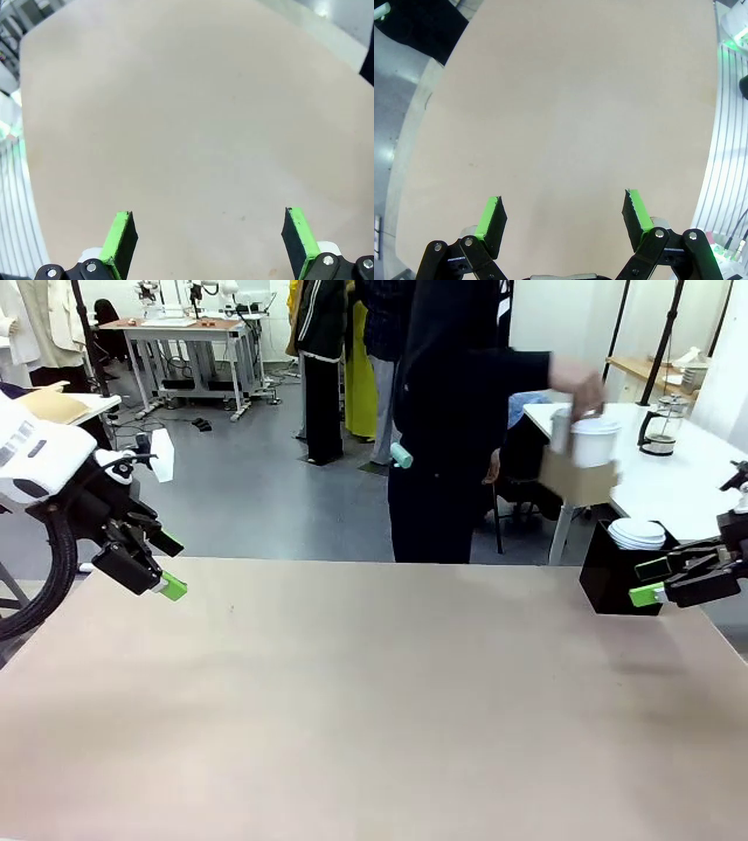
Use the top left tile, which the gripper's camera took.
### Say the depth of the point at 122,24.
Relative to the camera, the point at 122,24 sits at a depth of 626 mm.

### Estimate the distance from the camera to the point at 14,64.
The z-distance from the camera to the point at 14,64 is 2056 mm.

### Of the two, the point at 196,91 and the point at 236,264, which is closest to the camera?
Of the point at 236,264 and the point at 196,91, the one nearer the lens is the point at 236,264.

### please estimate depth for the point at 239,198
The point at 239,198 has a depth from the camera of 345 mm.

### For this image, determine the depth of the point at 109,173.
As far as I can tell, the point at 109,173 is 416 mm from the camera.

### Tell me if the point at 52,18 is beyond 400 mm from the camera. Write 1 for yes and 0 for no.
1

